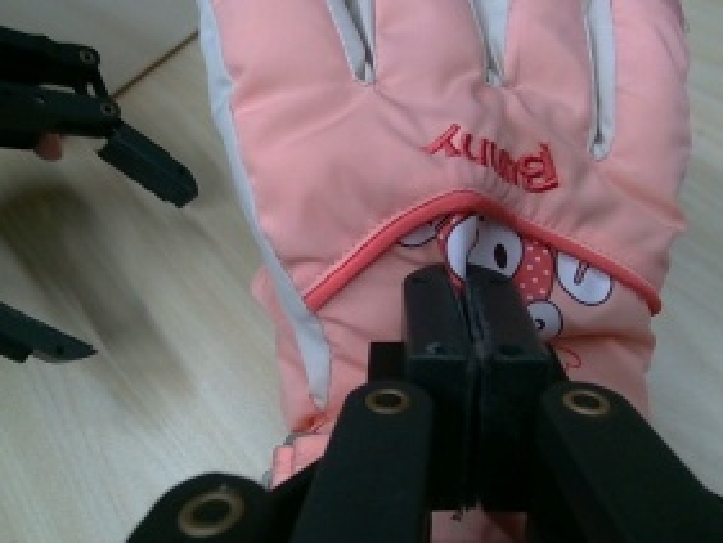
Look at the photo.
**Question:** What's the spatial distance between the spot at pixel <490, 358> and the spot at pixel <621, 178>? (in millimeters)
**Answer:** 62 mm

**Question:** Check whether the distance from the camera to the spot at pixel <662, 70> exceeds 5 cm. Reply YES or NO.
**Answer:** YES

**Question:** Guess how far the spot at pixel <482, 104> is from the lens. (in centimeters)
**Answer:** 10.1 cm

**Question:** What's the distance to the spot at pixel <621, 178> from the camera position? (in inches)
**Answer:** 4.4 in

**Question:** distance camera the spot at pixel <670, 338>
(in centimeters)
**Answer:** 19.8 cm

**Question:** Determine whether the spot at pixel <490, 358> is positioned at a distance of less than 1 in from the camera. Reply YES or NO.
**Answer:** NO

